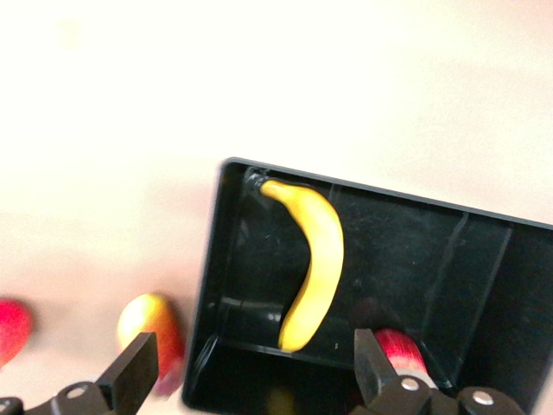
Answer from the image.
distance between the red-yellow mango at 148,325 and the apple at 401,350: 0.26 meters.
depth to the red-yellow mango at 148,325: 0.35 meters.
distance camera to the box wall at 211,276: 0.30 meters.
the apple at 401,350 depth from viewpoint: 0.34 meters.
